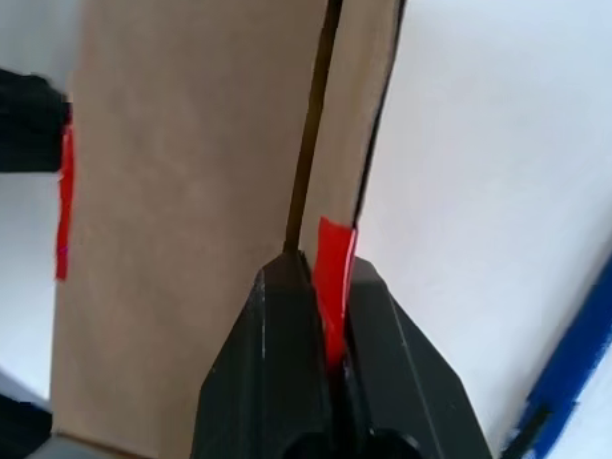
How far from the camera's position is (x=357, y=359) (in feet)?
0.208

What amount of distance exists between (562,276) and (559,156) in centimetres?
4.4

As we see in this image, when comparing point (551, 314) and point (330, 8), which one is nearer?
point (330, 8)

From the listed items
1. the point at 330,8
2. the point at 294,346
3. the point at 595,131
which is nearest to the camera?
the point at 294,346

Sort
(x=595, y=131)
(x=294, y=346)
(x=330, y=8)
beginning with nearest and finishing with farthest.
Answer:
1. (x=294, y=346)
2. (x=330, y=8)
3. (x=595, y=131)

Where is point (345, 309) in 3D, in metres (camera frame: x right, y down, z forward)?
(0.005, 0.010, 0.069)

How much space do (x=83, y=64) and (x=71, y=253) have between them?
0.134ft

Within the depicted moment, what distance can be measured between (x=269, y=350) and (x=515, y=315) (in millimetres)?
159

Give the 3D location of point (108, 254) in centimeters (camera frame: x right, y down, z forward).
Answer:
(-4.3, 0.5, 11.1)

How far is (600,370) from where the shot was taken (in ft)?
0.638

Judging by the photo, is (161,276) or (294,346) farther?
(161,276)

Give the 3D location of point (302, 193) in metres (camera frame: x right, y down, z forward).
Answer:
(-0.001, -0.007, 0.103)

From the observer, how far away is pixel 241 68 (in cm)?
10.2

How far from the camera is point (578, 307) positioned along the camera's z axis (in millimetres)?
195

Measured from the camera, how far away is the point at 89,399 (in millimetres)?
115

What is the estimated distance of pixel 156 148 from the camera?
0.107 m

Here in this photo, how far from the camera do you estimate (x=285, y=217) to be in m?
0.104

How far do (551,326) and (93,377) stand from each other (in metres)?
0.160

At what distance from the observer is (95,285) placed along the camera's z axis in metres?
0.112

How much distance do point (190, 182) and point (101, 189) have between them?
2.1 cm

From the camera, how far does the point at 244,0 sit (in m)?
0.099

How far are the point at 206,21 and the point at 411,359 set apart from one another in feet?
0.245

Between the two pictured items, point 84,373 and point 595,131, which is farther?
point 595,131
